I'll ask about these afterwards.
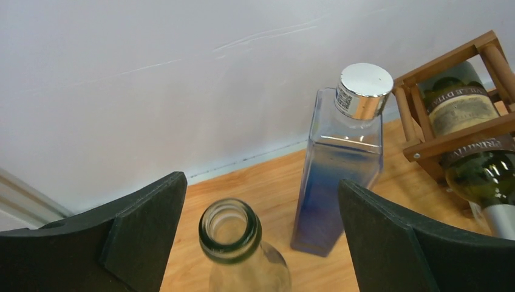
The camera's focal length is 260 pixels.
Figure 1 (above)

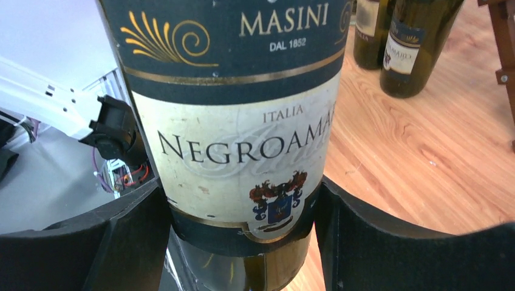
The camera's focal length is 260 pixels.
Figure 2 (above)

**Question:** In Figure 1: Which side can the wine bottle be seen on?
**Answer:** right

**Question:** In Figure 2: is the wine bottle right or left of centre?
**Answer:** right

